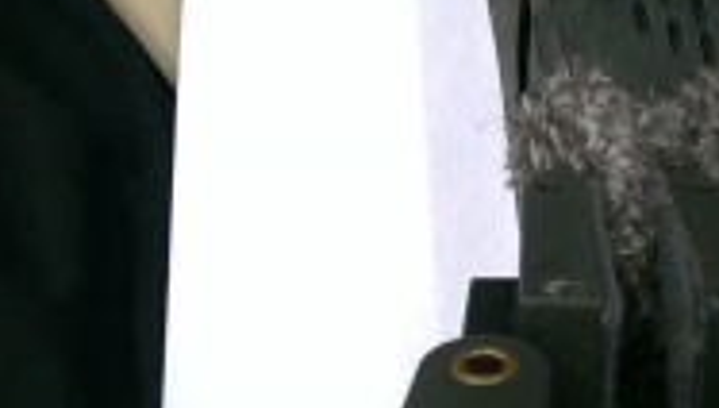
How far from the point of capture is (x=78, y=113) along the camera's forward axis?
0.29m

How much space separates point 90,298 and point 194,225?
97 mm

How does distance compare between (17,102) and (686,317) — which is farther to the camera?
(17,102)

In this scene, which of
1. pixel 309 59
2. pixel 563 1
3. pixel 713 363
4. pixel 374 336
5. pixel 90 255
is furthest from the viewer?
pixel 90 255

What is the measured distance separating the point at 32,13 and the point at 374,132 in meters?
0.19

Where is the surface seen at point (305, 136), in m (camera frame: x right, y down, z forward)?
(-0.010, -0.014, 0.178)

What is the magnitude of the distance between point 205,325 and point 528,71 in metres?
0.08

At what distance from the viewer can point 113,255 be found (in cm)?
27.2

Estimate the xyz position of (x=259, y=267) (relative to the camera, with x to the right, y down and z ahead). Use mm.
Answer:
(-18, 12, 170)

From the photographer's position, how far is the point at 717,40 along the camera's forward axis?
0.11 metres

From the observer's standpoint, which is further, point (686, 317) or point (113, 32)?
point (113, 32)

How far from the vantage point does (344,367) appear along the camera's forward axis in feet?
0.52

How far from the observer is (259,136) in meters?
0.18

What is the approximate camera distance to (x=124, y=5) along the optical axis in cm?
33.4

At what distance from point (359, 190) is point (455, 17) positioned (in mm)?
43

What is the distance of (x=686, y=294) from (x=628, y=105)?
0.138 feet

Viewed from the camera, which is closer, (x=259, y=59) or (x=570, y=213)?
(x=570, y=213)

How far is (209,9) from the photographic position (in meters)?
0.20

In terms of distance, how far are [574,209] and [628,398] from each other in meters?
0.02

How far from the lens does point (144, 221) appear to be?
0.930 ft

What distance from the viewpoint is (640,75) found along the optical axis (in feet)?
0.38

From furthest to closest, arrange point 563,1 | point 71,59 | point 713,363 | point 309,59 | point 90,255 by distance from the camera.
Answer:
point 71,59
point 90,255
point 309,59
point 563,1
point 713,363

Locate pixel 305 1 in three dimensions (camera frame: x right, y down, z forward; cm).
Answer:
(-1.1, -4.5, 19.0)
